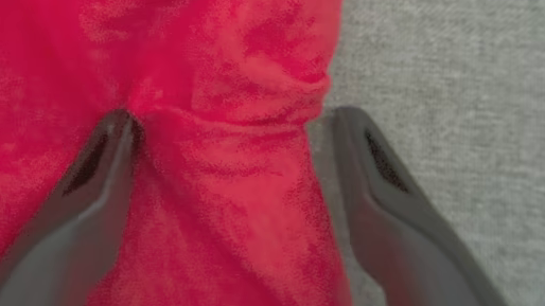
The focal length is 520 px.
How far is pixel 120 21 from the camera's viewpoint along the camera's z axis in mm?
88

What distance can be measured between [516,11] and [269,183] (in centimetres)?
5.8

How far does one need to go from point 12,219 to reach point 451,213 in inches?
3.04

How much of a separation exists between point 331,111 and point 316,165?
1.0 cm

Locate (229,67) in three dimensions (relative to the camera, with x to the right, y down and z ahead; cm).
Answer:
(-0.7, -1.4, 8.6)

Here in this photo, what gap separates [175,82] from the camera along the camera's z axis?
3.50 inches

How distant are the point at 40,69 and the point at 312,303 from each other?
0.06 m

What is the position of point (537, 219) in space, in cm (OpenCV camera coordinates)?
(4.6, 1.1, 9.8)

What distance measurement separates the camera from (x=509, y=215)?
0.10 m

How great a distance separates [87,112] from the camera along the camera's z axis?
0.314ft

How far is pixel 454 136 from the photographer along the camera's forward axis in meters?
0.10

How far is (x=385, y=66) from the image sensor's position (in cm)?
9.9

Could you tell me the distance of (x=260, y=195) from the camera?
0.295 feet

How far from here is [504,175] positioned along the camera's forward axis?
9.8 cm

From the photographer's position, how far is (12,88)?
3.70 inches

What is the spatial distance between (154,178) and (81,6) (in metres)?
0.03

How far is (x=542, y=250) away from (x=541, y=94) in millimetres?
28

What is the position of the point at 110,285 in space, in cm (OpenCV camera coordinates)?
(-2.8, 2.3, 9.0)
